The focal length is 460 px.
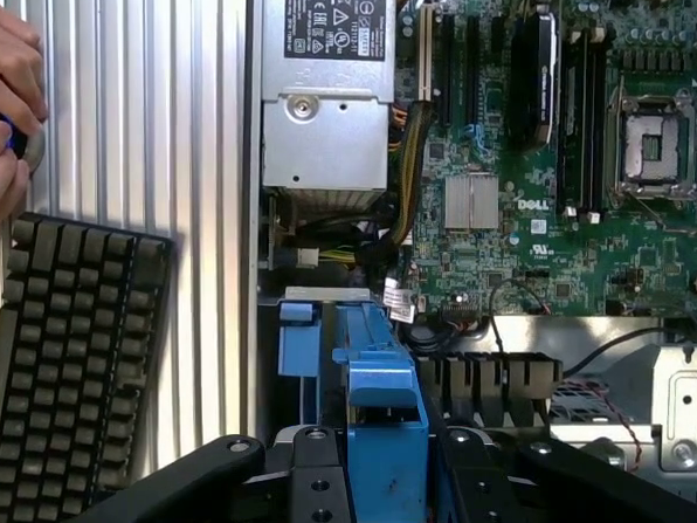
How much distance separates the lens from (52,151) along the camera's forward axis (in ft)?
1.277

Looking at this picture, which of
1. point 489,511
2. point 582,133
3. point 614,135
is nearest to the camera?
point 489,511

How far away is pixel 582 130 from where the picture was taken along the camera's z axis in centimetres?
35.4

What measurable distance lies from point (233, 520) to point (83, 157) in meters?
0.384

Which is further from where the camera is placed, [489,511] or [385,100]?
[385,100]

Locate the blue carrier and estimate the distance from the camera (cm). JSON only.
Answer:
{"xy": [380, 426], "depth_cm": 12.5}

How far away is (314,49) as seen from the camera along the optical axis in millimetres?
228

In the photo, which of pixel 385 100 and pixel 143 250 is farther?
pixel 143 250

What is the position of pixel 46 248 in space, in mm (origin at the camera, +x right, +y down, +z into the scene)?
(-239, -10, 357)

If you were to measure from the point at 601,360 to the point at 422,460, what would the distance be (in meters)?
0.336

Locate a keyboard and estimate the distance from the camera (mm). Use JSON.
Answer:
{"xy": [69, 350], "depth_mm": 360}

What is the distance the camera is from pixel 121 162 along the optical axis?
0.393 m

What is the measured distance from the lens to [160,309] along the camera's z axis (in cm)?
38.0

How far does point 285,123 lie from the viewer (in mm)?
230

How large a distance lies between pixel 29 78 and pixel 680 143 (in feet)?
1.762

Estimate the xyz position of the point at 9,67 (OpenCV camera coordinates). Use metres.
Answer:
(-0.259, -0.148, 0.344)

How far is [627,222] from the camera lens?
39.2 centimetres

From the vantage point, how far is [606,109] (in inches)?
15.17

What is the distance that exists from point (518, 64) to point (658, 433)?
284mm
